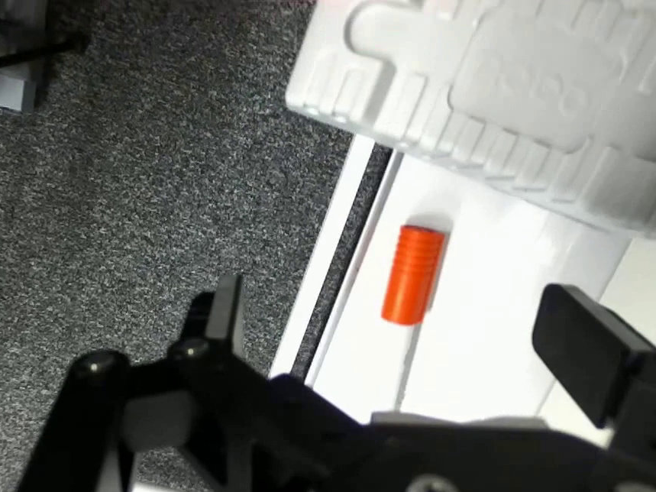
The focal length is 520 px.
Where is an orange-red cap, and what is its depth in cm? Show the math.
Position in the image: (419, 241)
Opposite edges: (401, 324), (424, 228)
Apparent size = sqrt((424 - 401)**2 + (324 - 228)**2) = 99 px
Physical size ~ 4.3 cm
Distance from the camera = focal length * physical size / apparent size = 520 * 4.3 / 99 = 22.6 cm
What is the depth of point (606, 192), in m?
0.15
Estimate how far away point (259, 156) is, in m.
0.88
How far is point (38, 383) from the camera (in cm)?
100.5
